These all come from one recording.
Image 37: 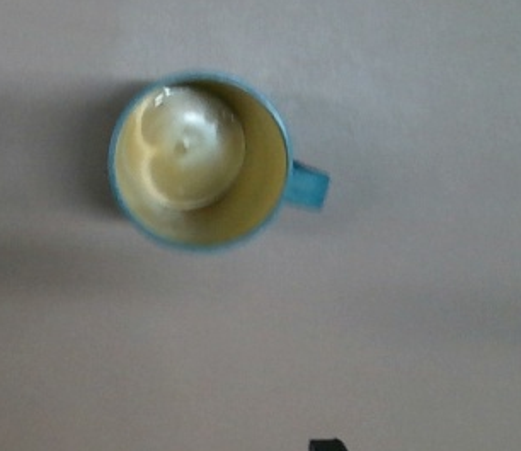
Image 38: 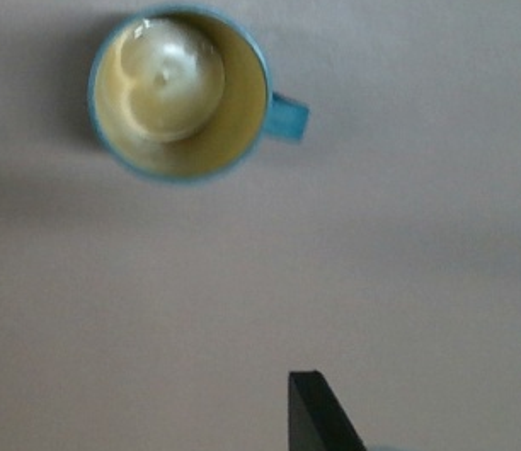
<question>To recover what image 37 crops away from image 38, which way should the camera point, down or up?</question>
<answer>Down.</answer>
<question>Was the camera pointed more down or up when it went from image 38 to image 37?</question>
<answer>Up.</answer>
